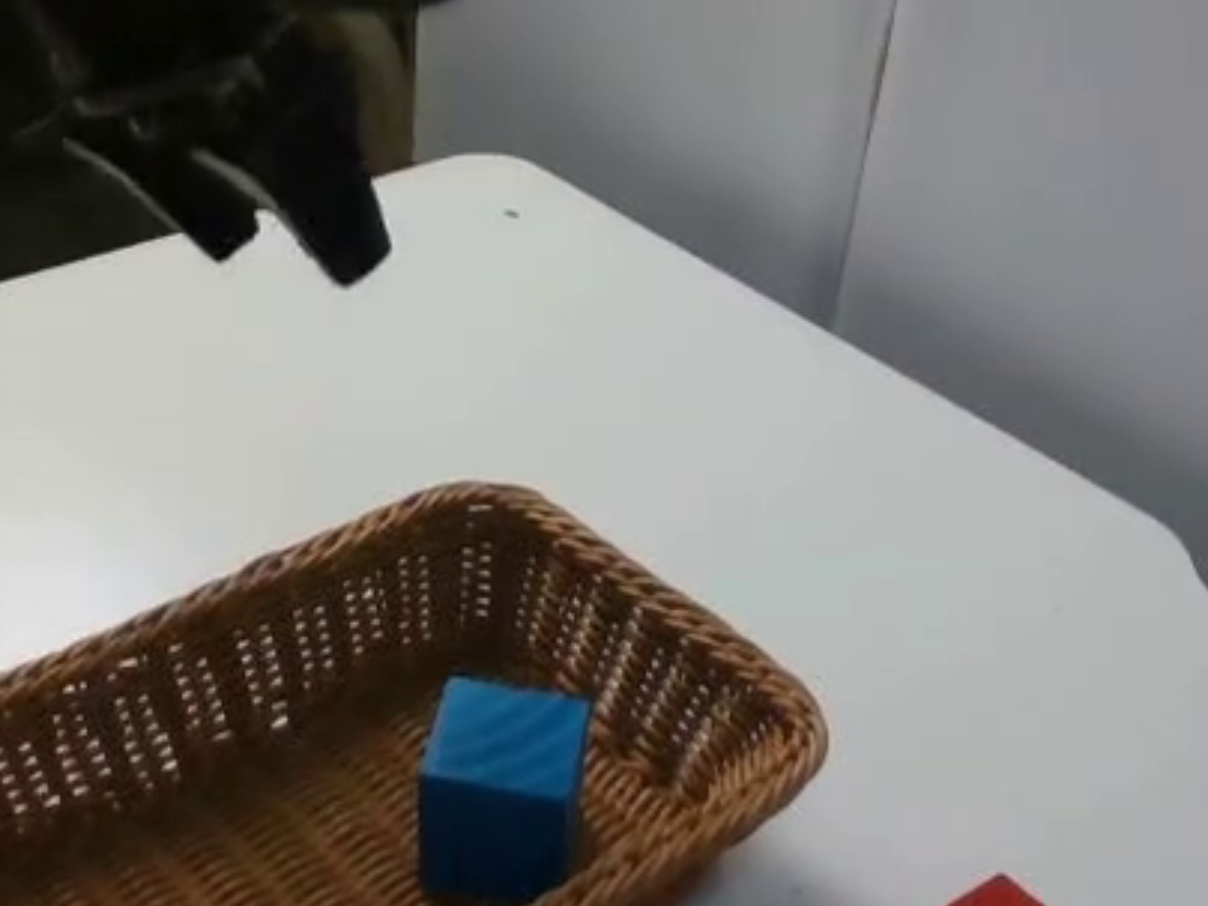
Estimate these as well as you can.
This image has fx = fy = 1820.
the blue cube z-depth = 23.0 inches
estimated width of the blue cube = 2.0 inches
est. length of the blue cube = 2.8 inches
